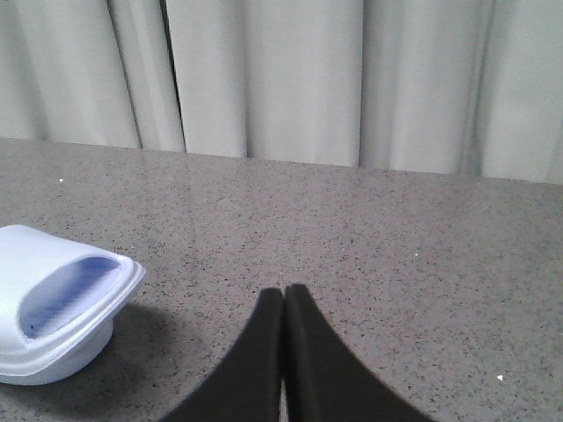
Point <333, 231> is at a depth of 47.6 cm.
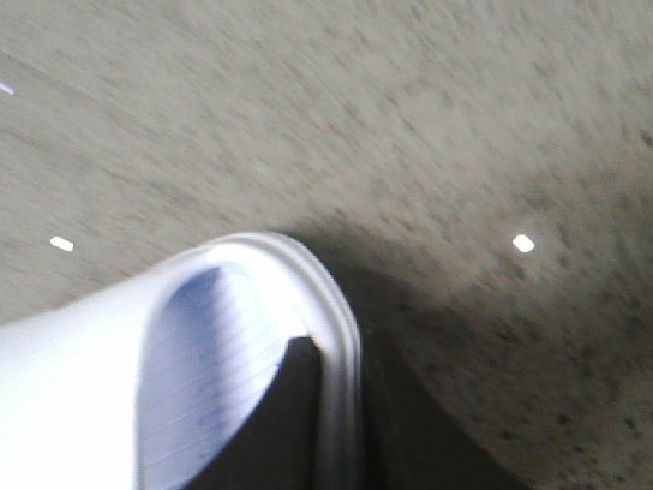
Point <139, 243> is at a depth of 23.6 cm.
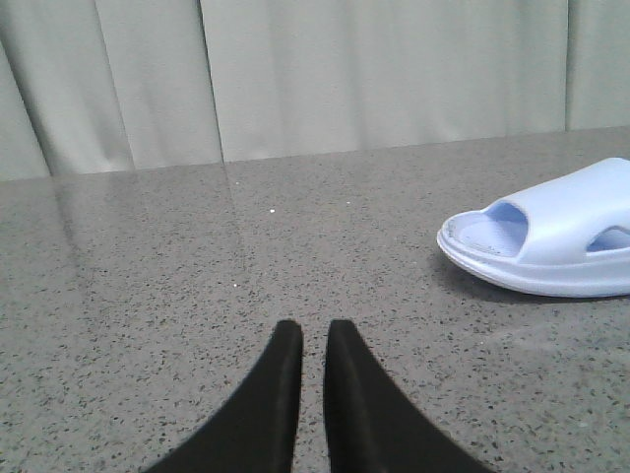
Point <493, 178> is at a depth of 47.7 cm.
